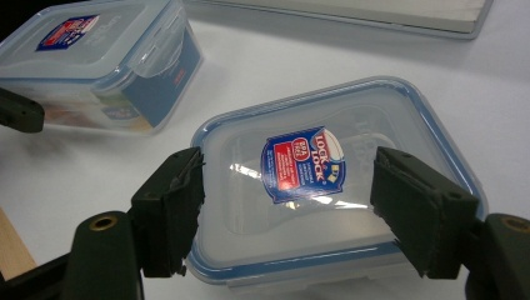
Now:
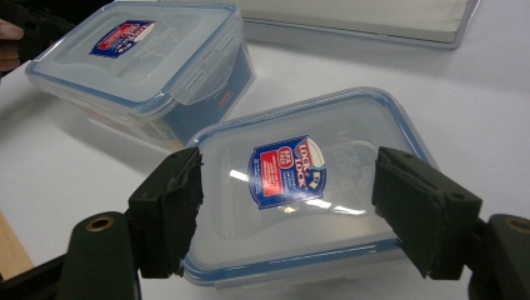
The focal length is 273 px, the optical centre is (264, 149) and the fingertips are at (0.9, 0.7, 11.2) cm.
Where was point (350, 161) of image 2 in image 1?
[371, 154]
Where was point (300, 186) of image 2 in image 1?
[318, 180]
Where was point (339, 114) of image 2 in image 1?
[357, 104]
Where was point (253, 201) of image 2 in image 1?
[266, 195]
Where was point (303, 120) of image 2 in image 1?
[318, 110]
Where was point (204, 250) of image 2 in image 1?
[215, 247]
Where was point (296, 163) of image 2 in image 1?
[313, 155]
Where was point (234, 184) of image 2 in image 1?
[245, 177]
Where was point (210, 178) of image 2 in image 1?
[219, 171]
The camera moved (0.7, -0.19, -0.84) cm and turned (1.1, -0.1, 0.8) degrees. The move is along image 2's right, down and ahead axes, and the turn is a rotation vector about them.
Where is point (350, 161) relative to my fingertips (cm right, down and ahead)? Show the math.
In image 1: (371, 154)
Lens distortion: small
With the camera's turn undone = (371, 154) rotated by (-1.1, 0.1, -0.8) degrees = (372, 158)
Parallax in x = 372 − 350 = 22 px
Pixels from centre = 372 − 264 = 108 px
Depth = (focal length × move right − pixels from centre × move ahead) / parallax = (273 × 0.7 − 108 × (-0.84)) / 22 = (191.1 − (-90.72)) / 22 = 281.82 / 22 = 12.8 cm
Right of the camera = (x − centre x) × depth / focal length = (350 − 264) × 12.8 / 273 = 4.0 cm
Down from the camera = (y − centre y) × depth / focal length = (161 − 149) × 12.8 / 273 = 0.6 cm
From the fingertips = (right, down, depth) − fingertips = (4.0, 0.6, 12.8) − (0.9, 0.7, 11.2) = (3.1, -0.1, 1.6) cm
Is that point where the fingertips would close? maybe
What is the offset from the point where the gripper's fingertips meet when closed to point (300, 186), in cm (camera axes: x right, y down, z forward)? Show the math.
In image 1: (318, 180)
Lens distortion: small
With the camera's turn undone = (318, 180) rotated by (-1.1, 0.1, -0.8) degrees = (319, 185)
Parallax in x = 319 − 300 = 19 px
Pixels from centre = 319 − 264 = 55 px
Depth = (focal length × move right − pixels from centre × move ahead) / parallax = (273 × 0.7 − 55 × (-0.84)) / 19 = (191.1 − (-46.2)) / 19 = 237.3 / 19 = 12.5 cm
Right of the camera = (x − centre x) × depth / focal length = (300 − 264) × 12.5 / 273 = 1.6 cm
Down from the camera = (y − centre y) × depth / focal length = (186 − 149) × 12.5 / 273 = 1.7 cm
From the fingertips = (right, down, depth) − fingertips = (1.6, 1.7, 12.5) − (0.9, 0.7, 11.2) = (0.7, 1.0, 1.3) cm
Is that point where the fingertips would close? maybe
